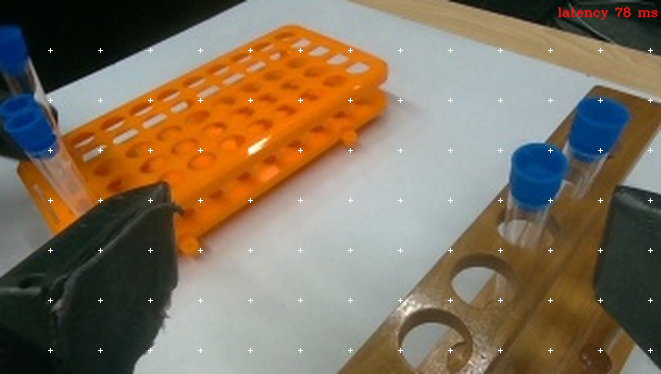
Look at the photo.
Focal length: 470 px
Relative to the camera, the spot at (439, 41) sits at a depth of 449 mm.
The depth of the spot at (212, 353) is 248 mm.
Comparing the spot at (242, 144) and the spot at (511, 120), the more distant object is the spot at (511, 120).
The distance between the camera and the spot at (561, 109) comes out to 352 mm.
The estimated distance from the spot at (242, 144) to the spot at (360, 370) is 192 mm.
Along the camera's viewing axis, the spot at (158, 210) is 80 mm out.
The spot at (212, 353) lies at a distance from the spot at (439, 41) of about 349 mm.
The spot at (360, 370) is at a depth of 144 mm.
